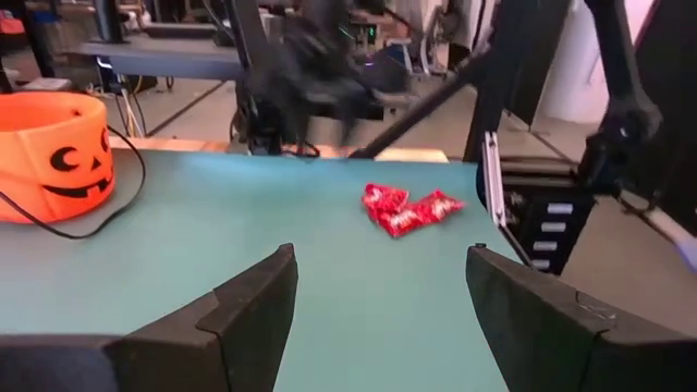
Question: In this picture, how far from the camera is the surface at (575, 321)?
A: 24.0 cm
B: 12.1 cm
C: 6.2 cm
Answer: C

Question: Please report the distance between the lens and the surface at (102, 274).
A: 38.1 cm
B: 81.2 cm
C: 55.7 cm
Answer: A

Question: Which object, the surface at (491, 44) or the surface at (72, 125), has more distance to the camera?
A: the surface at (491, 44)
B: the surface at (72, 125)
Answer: A

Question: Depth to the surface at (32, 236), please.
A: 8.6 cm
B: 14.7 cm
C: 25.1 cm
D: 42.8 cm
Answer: D

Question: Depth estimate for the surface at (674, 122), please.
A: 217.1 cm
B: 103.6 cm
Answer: A

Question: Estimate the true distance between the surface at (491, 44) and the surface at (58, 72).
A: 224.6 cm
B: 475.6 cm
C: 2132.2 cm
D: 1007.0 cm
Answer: B

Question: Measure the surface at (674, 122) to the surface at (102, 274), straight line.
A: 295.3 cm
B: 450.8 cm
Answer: A

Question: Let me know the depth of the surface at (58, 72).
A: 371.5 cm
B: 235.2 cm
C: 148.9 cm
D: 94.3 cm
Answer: A

